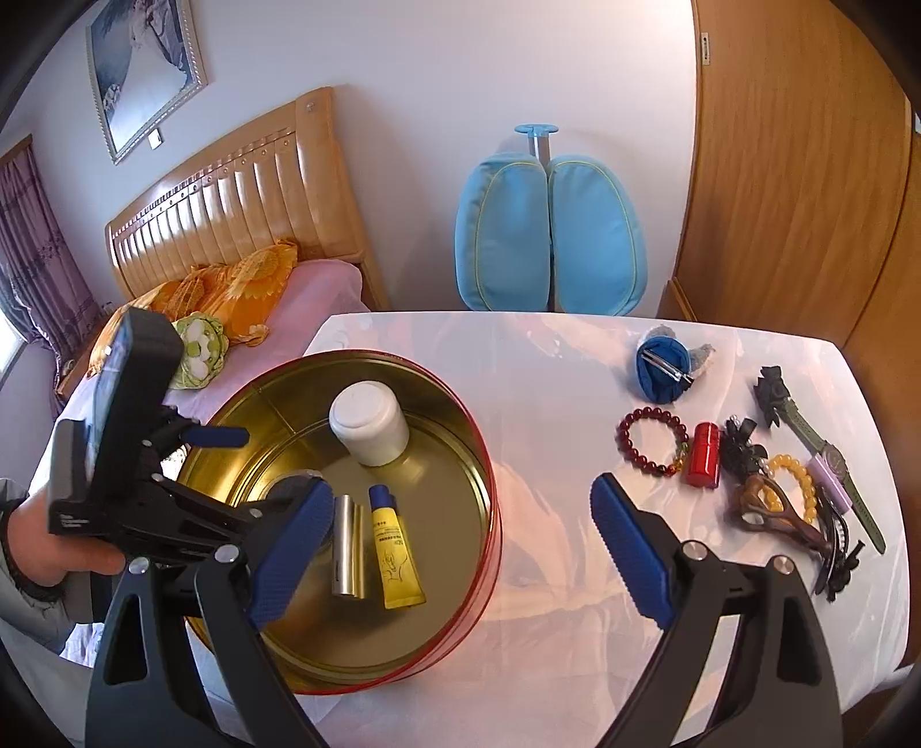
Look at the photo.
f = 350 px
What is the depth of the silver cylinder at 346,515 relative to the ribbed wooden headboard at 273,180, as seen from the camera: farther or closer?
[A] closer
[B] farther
[A] closer
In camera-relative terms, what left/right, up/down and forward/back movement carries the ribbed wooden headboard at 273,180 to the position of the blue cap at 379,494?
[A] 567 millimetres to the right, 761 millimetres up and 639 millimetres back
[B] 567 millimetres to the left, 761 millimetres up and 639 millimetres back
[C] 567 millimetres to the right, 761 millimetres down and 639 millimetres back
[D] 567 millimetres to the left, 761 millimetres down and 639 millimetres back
[C] 567 millimetres to the right, 761 millimetres down and 639 millimetres back
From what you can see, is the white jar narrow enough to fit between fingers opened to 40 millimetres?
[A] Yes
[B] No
[B] No
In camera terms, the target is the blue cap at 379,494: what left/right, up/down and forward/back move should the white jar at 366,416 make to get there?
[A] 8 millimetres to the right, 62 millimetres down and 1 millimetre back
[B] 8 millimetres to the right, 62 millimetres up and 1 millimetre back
[A] 8 millimetres to the right, 62 millimetres down and 1 millimetre back
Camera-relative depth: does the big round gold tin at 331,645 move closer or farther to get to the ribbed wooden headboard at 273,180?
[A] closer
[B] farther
[B] farther
